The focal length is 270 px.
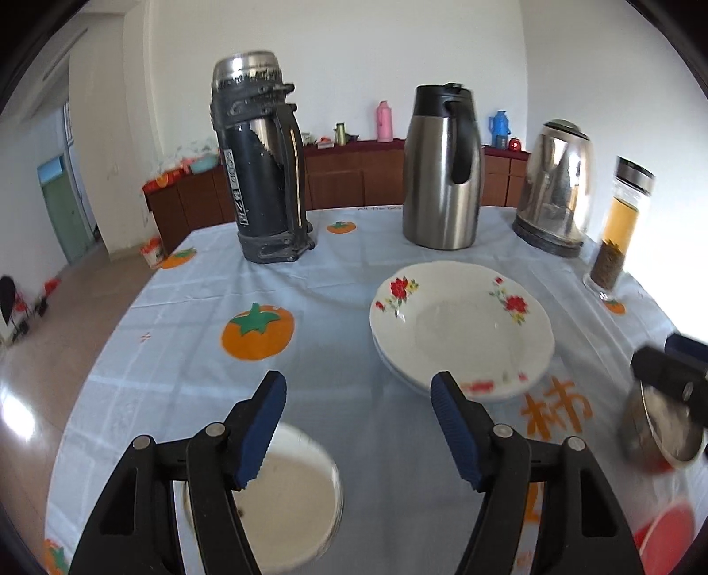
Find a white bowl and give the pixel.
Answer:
(283,496)

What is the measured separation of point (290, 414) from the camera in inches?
8.49

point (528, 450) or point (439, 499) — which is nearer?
point (528, 450)

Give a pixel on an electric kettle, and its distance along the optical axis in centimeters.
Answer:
(556,186), 35.0 centimeters

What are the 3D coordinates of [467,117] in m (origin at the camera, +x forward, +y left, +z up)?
(0.250, -0.133, 0.225)

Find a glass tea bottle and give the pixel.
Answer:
[620, 230]

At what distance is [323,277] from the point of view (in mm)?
370

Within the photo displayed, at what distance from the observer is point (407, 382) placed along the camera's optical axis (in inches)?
7.72

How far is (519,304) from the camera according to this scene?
0.25 m

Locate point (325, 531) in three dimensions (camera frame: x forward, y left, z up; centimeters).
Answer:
(11.1, 1.7, -12.6)

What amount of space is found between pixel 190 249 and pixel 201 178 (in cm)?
186.0

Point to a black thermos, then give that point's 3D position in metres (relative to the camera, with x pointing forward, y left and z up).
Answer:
(261, 177), at (0.330, 0.131, 0.175)

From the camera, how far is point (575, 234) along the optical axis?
0.37m

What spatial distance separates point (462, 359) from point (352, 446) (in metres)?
0.13

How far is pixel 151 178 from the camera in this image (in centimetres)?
174.6

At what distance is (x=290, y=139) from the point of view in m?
0.30

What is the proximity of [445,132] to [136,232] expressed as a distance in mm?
3610

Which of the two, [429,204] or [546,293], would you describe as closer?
[546,293]

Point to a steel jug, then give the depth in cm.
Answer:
[443,168], 33.5 cm

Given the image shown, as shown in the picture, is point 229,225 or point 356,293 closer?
point 356,293

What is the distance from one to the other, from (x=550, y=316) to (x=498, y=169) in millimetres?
2103

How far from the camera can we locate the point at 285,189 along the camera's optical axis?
343 millimetres
